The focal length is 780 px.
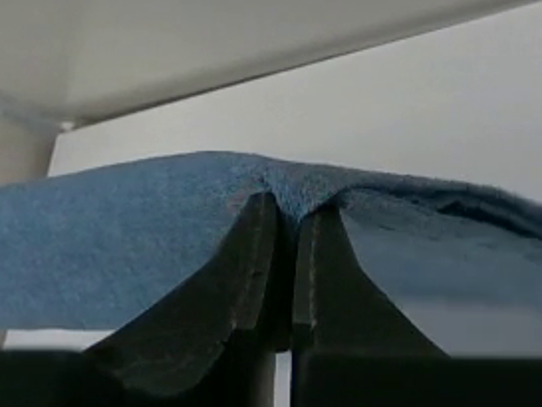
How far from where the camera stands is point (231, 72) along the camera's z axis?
29.54 inches

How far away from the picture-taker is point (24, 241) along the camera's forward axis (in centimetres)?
22.3

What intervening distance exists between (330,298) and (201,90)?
72.1cm

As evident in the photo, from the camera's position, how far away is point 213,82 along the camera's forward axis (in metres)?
0.78

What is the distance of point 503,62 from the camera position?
1.799 ft

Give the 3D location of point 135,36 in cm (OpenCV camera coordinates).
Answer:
(-12.2, -15.2, 70.5)

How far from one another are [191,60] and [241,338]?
2.217 feet

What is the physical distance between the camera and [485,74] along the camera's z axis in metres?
0.56

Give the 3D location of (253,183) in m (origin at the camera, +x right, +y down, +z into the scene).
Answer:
(-0.003, -0.004, 0.151)

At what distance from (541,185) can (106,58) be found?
44.4 cm

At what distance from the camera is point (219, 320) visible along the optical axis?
89 mm

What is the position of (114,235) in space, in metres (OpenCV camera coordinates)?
(-0.037, 0.007, 0.189)

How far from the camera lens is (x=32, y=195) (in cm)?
22.9

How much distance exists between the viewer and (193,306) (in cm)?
9.3

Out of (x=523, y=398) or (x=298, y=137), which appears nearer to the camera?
(x=523, y=398)

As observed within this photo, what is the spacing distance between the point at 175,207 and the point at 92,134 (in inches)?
30.07

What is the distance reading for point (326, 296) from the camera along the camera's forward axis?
0.10 meters

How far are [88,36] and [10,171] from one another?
0.30 metres

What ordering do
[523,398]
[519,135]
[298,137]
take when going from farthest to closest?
[298,137]
[519,135]
[523,398]

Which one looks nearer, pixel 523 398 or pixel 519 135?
pixel 523 398

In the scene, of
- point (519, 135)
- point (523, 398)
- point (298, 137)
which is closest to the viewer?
point (523, 398)

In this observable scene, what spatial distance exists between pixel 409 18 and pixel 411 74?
0.05 m
